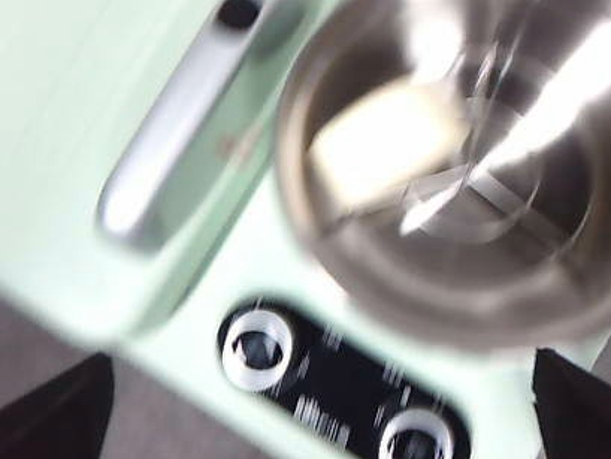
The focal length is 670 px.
Operator: What is the distance between the camera and the spot at pixel [457, 74]?
Robot: 269 mm.
Operator: What depth does the camera see the smooth loaf-like bun at pixel [386, 141] at?
Robot: I'd say 253 mm.
Operator: How far away from the viewer does the steamer at pixel [610, 230] sit?
Robot: Close to 249 mm.
